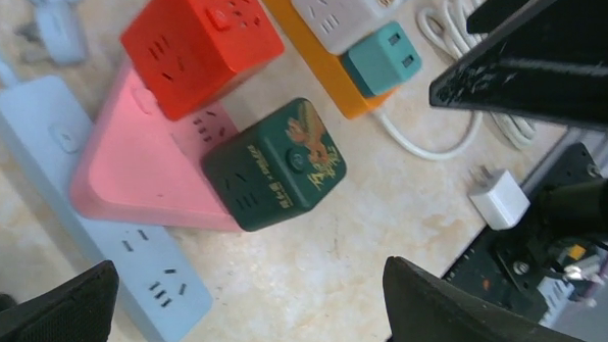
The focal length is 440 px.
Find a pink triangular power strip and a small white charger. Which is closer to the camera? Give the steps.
Pink triangular power strip: pixel (139, 183), depth ~ 24.0 cm
Small white charger: pixel (499, 198), depth ~ 40.7 cm
Depths: 24.0 < 40.7
Closer to the camera: pink triangular power strip
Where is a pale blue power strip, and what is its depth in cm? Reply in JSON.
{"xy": [43, 125], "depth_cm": 24.7}
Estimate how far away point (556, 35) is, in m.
0.17
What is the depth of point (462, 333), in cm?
9.5
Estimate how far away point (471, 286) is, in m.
0.41
